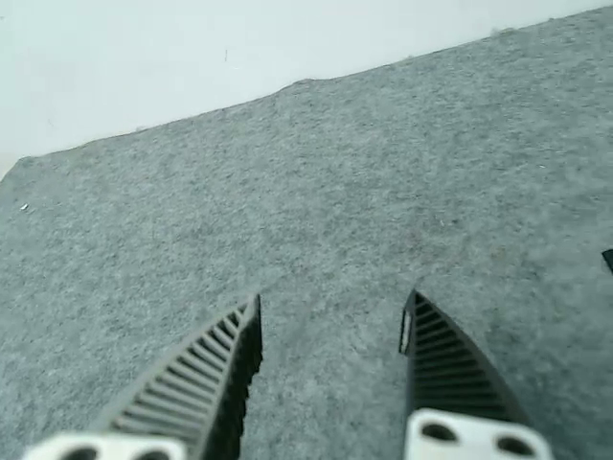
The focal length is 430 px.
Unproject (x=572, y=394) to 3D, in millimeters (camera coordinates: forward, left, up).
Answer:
(179, -111, -67)

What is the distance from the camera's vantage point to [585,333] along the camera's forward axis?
0.194 m

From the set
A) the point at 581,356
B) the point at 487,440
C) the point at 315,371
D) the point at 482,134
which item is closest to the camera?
the point at 487,440

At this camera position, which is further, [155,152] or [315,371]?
[155,152]

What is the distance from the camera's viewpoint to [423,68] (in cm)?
39.3

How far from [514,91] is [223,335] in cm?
31.6

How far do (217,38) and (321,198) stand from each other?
210 mm

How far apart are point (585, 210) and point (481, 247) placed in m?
0.060

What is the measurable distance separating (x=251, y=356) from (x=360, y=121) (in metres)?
0.290

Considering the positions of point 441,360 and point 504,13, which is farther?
point 504,13

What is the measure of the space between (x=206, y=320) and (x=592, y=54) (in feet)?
1.140

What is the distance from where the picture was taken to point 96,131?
491mm

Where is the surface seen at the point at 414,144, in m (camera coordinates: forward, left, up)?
(0.323, -0.082, 0.065)

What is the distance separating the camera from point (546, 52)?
0.352 m

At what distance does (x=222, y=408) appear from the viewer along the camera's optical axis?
86 millimetres

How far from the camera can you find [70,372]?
0.274 metres

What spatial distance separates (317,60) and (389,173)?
0.175 meters

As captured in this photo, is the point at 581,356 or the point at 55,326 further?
the point at 55,326

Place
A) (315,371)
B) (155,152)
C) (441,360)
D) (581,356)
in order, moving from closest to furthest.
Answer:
(441,360) < (581,356) < (315,371) < (155,152)

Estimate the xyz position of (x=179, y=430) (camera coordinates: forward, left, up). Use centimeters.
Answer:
(7.9, 2.3, -3.6)

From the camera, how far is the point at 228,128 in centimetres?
42.7

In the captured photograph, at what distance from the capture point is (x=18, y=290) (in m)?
0.351

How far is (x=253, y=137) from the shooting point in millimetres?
401
